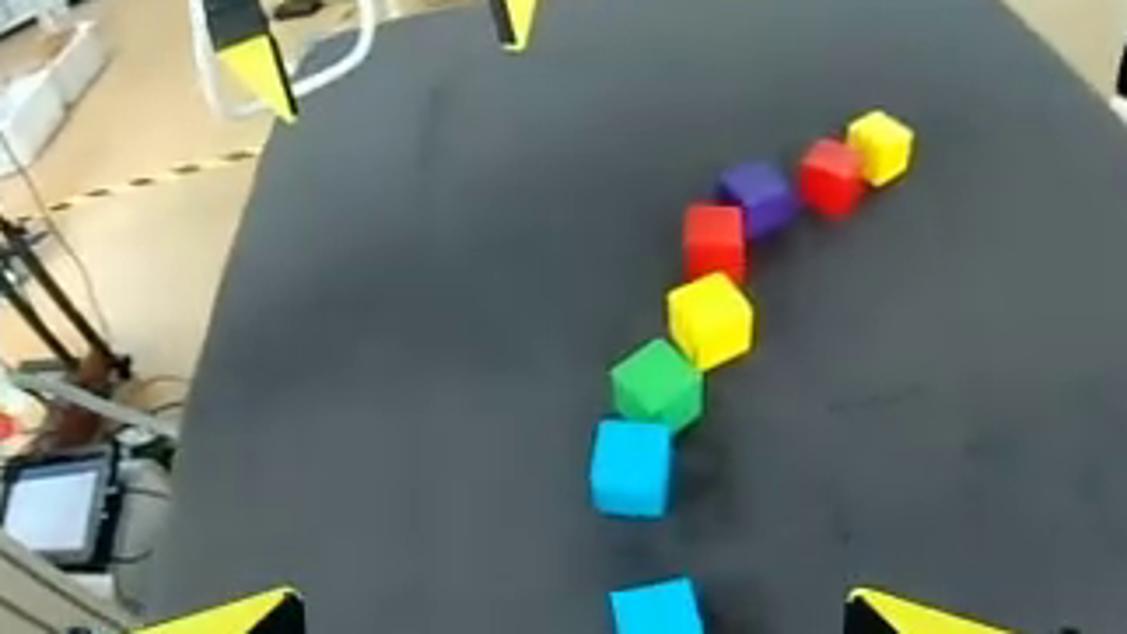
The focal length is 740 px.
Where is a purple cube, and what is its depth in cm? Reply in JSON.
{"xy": [761, 190], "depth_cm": 39.7}
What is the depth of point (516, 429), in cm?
35.2
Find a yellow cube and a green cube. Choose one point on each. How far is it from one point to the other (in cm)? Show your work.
Yellow cube: at (712, 324), depth ≈ 34.3 cm
Green cube: at (659, 387), depth ≈ 32.3 cm
Offset across the image ≈ 3.8 cm
Depth offset = 34.3 - 32.3 = 2.0 cm
Total distance = √(offset across the image² + depth offset²) = √(3.8² + 2.0²) = 4.3 cm
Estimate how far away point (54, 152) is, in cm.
220.0
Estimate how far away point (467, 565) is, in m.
0.309
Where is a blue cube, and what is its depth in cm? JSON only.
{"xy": [659, 621], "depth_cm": 25.8}
